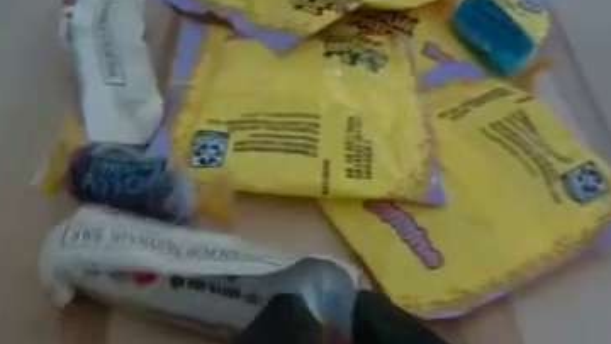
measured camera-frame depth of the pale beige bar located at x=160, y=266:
10.3 centimetres
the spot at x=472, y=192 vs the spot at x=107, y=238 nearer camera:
The spot at x=107, y=238
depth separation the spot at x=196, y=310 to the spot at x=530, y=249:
3.4 centimetres
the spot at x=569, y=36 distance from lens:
23.6 centimetres
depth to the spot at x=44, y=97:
16.0 centimetres
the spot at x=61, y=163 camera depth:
13.4 centimetres
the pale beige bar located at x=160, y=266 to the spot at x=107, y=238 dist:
1.3 centimetres
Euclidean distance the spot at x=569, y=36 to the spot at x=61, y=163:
20.2 centimetres
